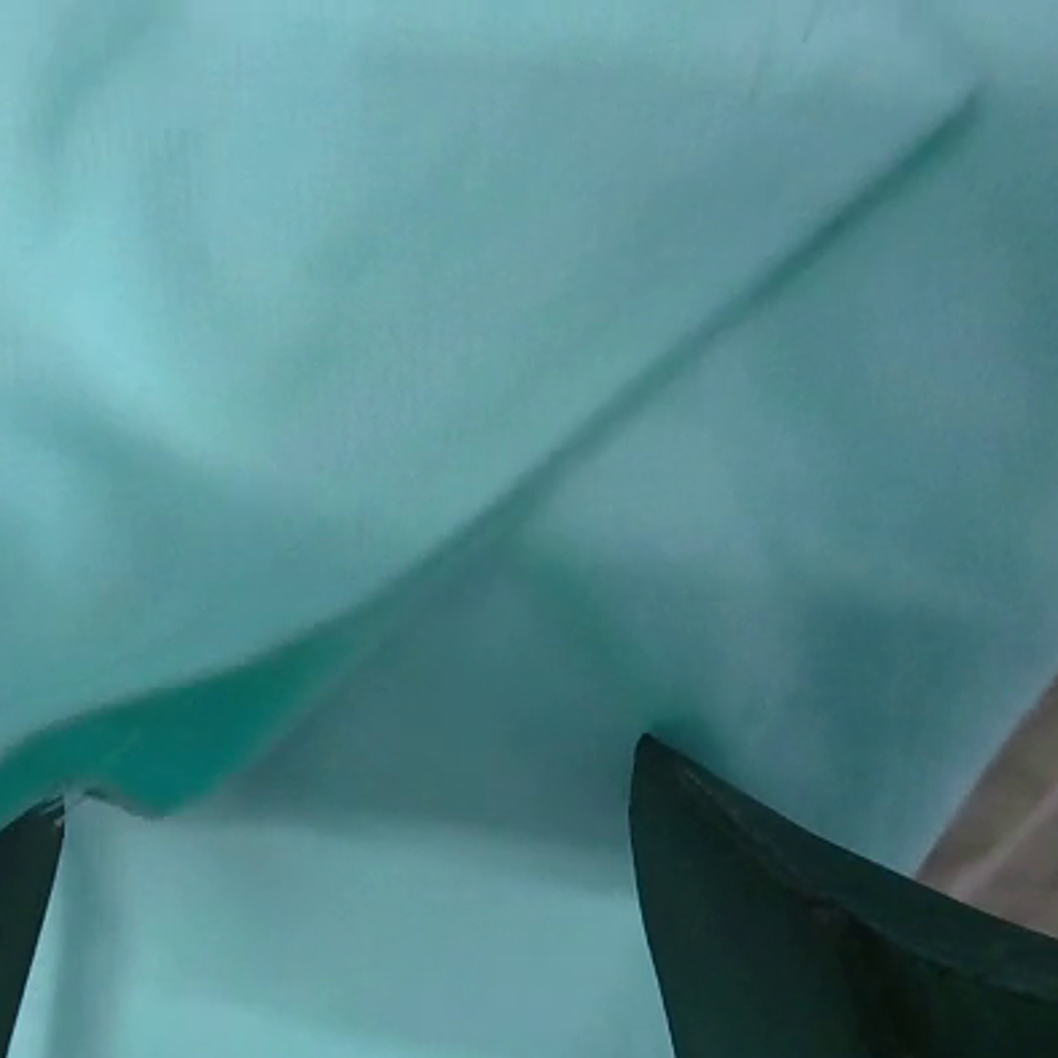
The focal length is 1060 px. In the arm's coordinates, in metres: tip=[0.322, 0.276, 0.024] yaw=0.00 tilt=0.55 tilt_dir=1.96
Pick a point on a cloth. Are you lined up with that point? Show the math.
Cloth: at (283, 428)
Where the gripper would land: (356, 743)
Error right in the picture ≈ -0.007 m
Error up in the picture ≈ 0.047 m
Picture right, in the arm's axes = (cos(yaw), sin(yaw)) = (cos(0.00), sin(0.00)) = (1.000, 0.000)
Picture up, in the arm's axes = (-sin(yaw), cos(yaw)) = (0.000, 1.000)
Move = error right × picture right + error up × picture up = -0.007 × (1.000, 0.000) + 0.047 × (0.000, 1.000) = (-0.007, 0.047) m
Target = tip + move = (0.322, 0.276) + (-0.007, 0.047) = (0.315, 0.323) m
Distance to move = √((-0.007)² + 0.047²) = 0.048 m
Lined up (within 0.02 m)? 0.048 ≥ 0.02, so no
